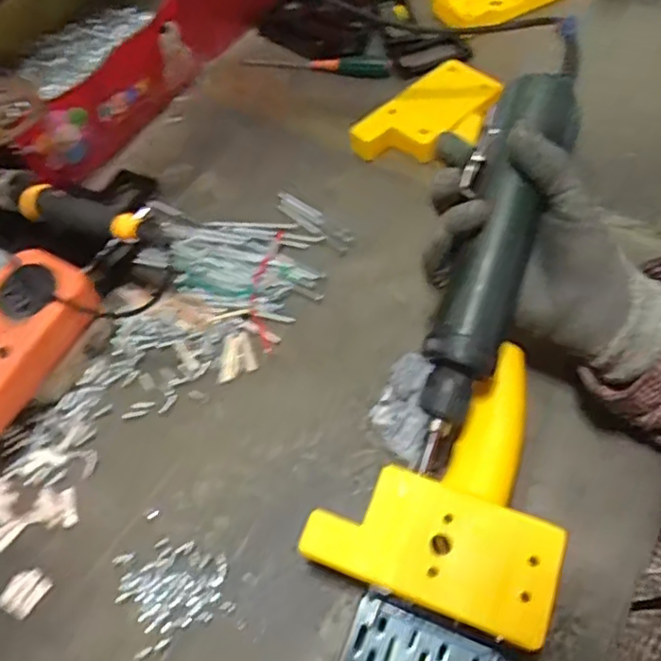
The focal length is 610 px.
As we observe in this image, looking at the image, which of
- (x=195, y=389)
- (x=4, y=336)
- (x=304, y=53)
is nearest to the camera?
(x=4, y=336)

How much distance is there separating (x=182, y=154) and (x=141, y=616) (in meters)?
0.367

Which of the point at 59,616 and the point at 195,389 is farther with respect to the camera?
the point at 195,389

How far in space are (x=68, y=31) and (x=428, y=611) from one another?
57.8cm

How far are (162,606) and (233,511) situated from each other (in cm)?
6.4

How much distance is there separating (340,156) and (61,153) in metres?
0.228

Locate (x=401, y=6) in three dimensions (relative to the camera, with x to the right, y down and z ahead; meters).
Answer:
(0.071, -0.324, 0.602)

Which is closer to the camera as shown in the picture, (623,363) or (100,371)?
(623,363)

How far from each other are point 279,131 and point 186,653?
40.2cm

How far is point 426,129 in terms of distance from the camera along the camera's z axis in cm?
49.1

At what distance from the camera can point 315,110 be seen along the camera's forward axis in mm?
544

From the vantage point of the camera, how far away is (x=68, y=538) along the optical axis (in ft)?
1.237

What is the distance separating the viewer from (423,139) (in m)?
0.488

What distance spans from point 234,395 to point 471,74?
1.092ft

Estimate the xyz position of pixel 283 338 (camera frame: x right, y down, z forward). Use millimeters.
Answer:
(-34, 5, 437)

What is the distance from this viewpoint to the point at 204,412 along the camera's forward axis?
412 mm

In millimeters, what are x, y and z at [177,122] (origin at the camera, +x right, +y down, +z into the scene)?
(-139, -189, 551)

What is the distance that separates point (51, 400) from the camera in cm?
41.7

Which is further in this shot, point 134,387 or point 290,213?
point 290,213

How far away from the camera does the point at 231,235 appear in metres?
0.480

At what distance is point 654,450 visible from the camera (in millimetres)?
372

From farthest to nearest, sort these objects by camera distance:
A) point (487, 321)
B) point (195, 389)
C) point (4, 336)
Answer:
point (195, 389) → point (4, 336) → point (487, 321)

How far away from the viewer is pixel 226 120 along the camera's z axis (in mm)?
532
